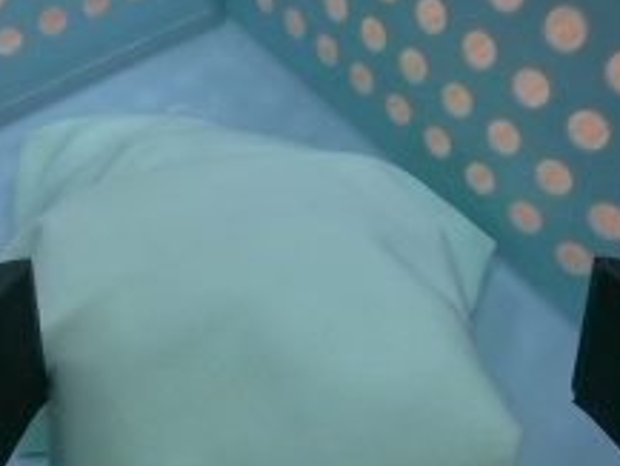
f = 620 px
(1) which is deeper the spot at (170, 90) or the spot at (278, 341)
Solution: The spot at (170, 90) is deeper.
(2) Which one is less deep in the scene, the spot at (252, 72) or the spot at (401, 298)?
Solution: It looks like the spot at (401, 298) is nearer.
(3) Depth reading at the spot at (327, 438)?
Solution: Estimated at 81 mm.
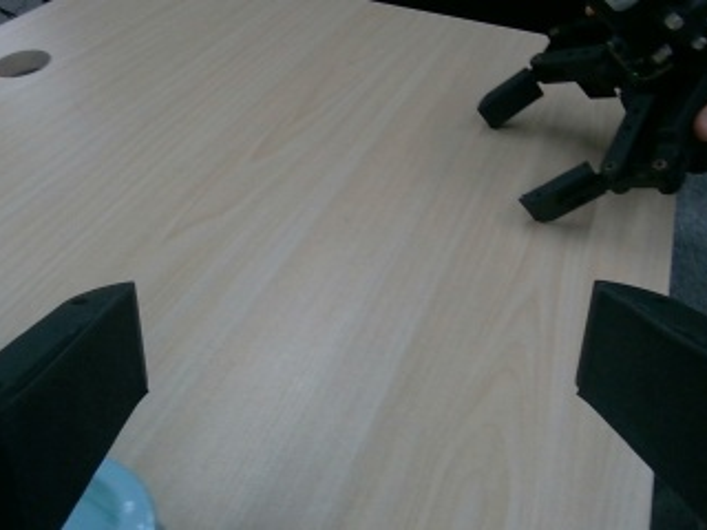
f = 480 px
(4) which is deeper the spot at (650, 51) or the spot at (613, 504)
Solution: The spot at (650, 51) is deeper.
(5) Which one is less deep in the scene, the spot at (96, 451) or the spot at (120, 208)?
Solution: It looks like the spot at (96, 451) is nearer.
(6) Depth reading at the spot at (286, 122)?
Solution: Estimated at 373 mm.
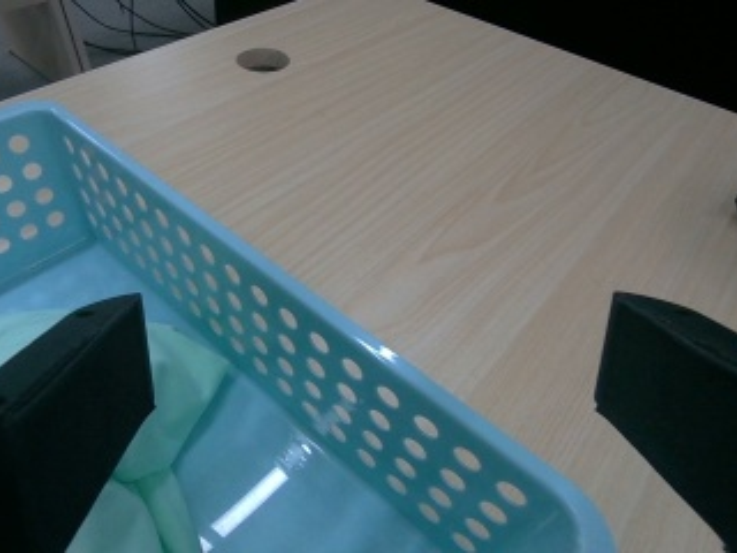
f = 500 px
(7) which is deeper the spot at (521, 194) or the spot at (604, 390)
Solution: The spot at (521, 194) is deeper.
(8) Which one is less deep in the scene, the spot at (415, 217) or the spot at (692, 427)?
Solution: It looks like the spot at (692, 427) is nearer.
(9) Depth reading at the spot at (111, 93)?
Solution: Estimated at 395 mm.
